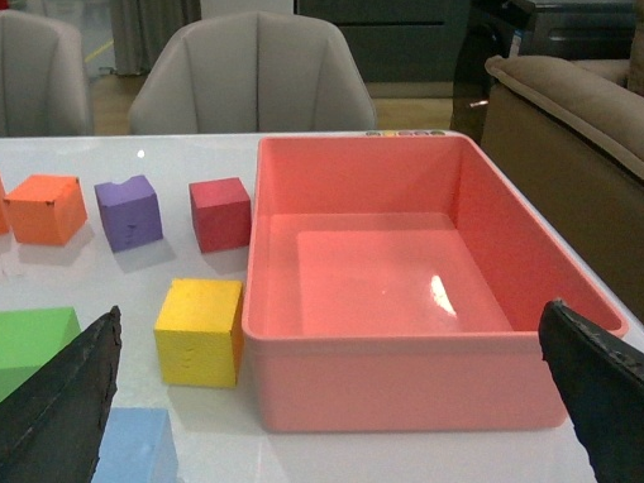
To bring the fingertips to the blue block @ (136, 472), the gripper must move 8.2 cm to the left, 19.8 cm down and 9.0 cm forward.
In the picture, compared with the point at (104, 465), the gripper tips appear higher.
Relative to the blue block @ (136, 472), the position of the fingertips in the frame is higher.
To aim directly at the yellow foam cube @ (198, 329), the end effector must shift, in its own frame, down.
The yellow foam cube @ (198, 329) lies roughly 29.1 cm from the fingertips.
